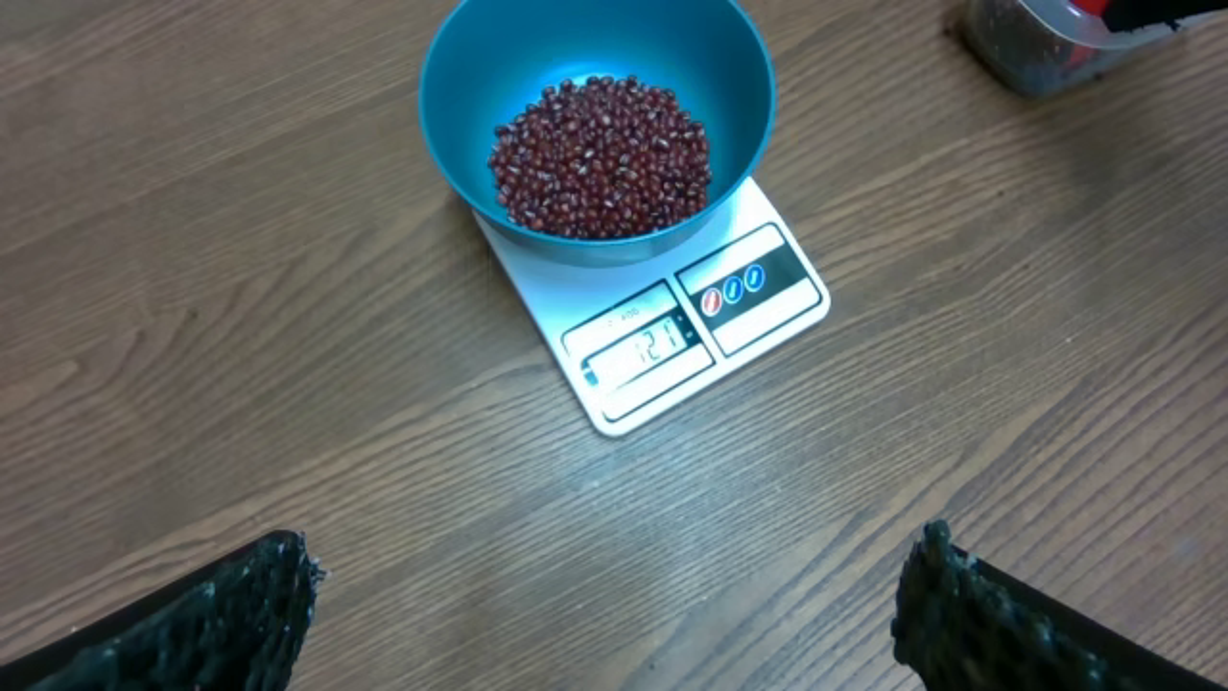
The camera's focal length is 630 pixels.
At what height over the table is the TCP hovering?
244 mm
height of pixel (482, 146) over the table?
50 mm
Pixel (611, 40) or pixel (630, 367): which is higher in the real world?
Pixel (611, 40)
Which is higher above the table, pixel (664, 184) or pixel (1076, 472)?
Pixel (664, 184)
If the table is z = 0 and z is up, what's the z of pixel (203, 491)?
0 mm
